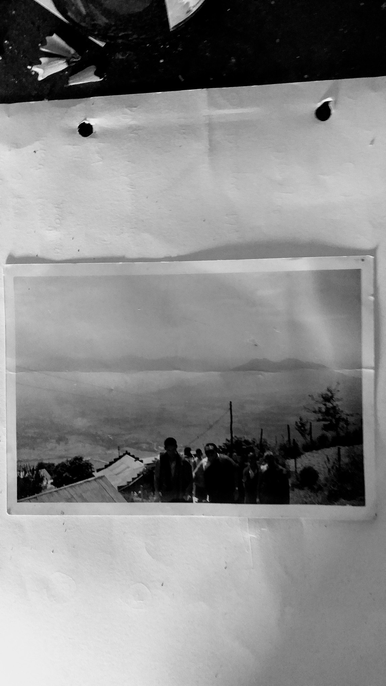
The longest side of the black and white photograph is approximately 12.2 centimetres.
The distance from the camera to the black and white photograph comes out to 16.6 centimetres.
